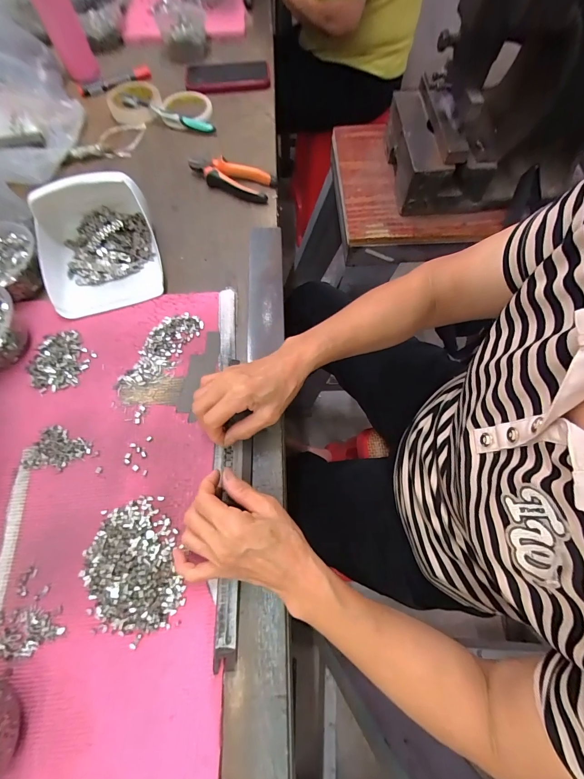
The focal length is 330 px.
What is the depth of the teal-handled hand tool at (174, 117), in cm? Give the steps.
Opposite edges: (121, 99), (216, 130)
Actual span parallel to the image plane ~ 18.8 cm
Span in the image = sqrt((216 - 121)**2 + (130 - 99)**2) = 100 px
Distance = focal length * actual span / span in the image = 330 * 18.8 / 100 = 62.0 cm
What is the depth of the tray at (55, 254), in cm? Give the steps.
Opposite edges: (77, 175), (109, 312)
Actual span parallel to the image plane ~ 19.3 cm
Span in the image = sqrt((109 - 77)**2 + (312 - 175)**2) = 141 px
Distance = focal length * actual span / span in the image = 330 * 19.3 / 141 = 45.2 cm
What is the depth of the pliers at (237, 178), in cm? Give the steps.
Opposite edges: (192, 160), (274, 187)
Actual span parallel to the image plane ~ 14.3 cm
Span in the image = sqrt((274 - 192)**2 + (187 - 160)**2) = 86 px
Distance = focal length * actual span / span in the image = 330 * 14.3 / 86 = 54.9 cm
